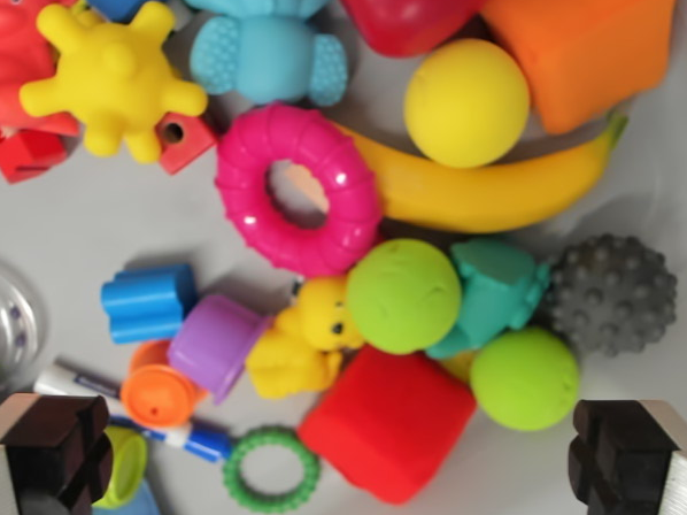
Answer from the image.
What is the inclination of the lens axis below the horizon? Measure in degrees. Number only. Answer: 73
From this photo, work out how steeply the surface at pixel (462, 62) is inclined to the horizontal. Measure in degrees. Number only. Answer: 33
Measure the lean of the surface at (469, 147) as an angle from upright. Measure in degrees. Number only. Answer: 57
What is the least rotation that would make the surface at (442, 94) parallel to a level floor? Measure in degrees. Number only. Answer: 26
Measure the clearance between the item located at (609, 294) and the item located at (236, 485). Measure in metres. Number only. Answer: 0.173
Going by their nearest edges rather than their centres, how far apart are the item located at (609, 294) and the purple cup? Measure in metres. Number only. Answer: 0.154
